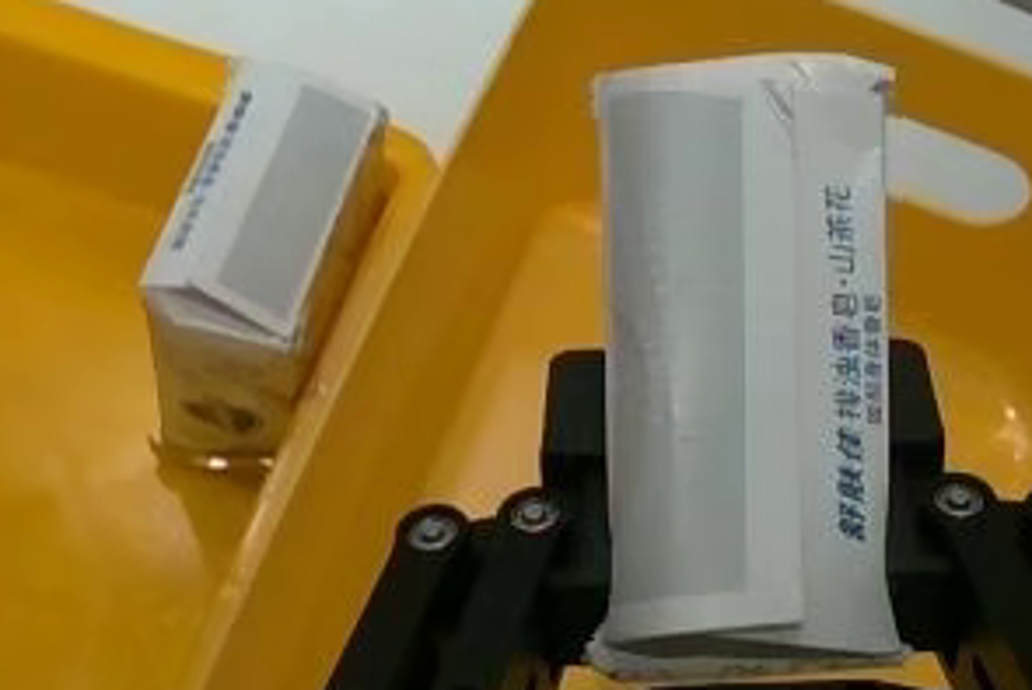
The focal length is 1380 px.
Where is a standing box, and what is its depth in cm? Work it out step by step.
Location: (260, 239)
Edges: (163, 231), (337, 304)
Apparent size = √((337 − 163)² + (304 − 231)²) = 189 px
True size ≈ 3.8 cm
Depth = focal length × true size / apparent size = 1380 × 3.8 / 189 = 27.7 cm
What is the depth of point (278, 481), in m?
0.25
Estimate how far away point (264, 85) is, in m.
0.30
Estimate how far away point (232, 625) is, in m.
0.24
